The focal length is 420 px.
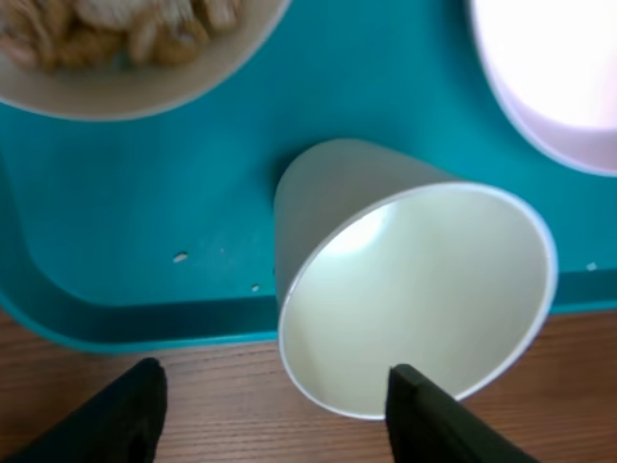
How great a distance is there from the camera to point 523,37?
168 millimetres

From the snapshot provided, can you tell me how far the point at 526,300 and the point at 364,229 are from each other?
0.262 ft

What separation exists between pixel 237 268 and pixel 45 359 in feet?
0.35

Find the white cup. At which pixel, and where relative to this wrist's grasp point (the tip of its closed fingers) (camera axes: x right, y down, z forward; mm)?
(418, 296), offset (49, -10, 66)

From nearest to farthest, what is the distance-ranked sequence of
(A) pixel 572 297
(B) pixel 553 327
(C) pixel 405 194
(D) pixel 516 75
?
(C) pixel 405 194 < (D) pixel 516 75 < (A) pixel 572 297 < (B) pixel 553 327

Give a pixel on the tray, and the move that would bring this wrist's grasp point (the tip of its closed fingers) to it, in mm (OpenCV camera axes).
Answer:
(122,232), offset (-72, -34, 79)

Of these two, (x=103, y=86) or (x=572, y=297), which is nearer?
(x=103, y=86)

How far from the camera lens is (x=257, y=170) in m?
0.17

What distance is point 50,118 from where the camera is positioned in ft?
0.49

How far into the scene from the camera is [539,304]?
120mm

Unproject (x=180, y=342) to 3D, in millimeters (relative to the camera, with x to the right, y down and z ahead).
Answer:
(-59, 51, 188)

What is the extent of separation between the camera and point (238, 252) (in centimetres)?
19.0

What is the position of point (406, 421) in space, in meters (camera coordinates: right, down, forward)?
(0.019, 0.037, 0.083)

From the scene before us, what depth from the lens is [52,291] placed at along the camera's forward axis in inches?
6.95

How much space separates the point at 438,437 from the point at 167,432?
21.2cm

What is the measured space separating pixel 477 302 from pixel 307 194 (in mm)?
65

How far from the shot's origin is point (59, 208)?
0.16 meters

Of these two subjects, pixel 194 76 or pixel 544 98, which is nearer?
pixel 194 76

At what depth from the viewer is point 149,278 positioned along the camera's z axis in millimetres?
186
